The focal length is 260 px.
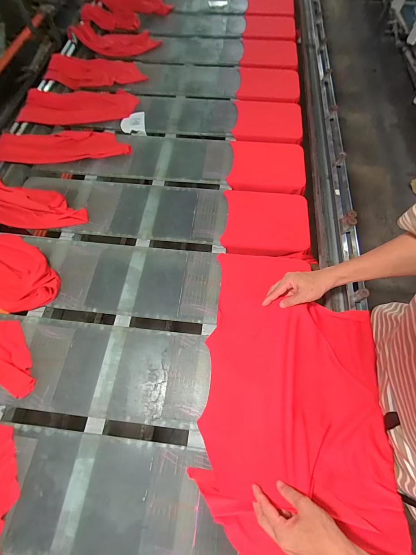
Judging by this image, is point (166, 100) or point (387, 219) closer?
point (166, 100)

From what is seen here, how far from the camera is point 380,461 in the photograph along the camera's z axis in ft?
1.591

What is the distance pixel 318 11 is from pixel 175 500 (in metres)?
1.874

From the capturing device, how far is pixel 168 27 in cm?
117.2

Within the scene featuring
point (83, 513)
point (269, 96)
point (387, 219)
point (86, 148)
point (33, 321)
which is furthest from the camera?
point (387, 219)

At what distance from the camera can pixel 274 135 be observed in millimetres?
906

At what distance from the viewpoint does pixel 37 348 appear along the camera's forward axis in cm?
61.5

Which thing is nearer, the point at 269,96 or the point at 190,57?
the point at 269,96

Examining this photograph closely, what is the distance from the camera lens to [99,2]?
1264 mm

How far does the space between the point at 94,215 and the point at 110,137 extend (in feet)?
1.063

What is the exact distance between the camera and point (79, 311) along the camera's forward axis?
2.165 ft

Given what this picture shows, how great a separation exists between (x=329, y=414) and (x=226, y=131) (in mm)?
915

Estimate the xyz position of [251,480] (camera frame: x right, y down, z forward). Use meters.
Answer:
(0.083, 0.389, 0.491)

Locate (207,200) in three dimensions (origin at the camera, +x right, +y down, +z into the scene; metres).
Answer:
(-0.002, -0.238, 0.793)

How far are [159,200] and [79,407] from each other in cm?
58.6

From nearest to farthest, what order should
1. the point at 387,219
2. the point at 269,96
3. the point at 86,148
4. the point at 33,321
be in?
the point at 33,321, the point at 86,148, the point at 269,96, the point at 387,219

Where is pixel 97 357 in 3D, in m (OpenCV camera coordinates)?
(-0.261, 0.189, 0.605)

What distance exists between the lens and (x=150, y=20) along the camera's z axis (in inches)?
47.54

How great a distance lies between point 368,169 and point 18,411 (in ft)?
7.560

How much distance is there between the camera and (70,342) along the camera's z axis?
2.032 feet

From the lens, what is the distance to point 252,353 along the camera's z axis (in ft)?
1.999

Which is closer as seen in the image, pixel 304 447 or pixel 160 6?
pixel 304 447

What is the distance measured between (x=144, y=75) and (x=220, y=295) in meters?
1.012
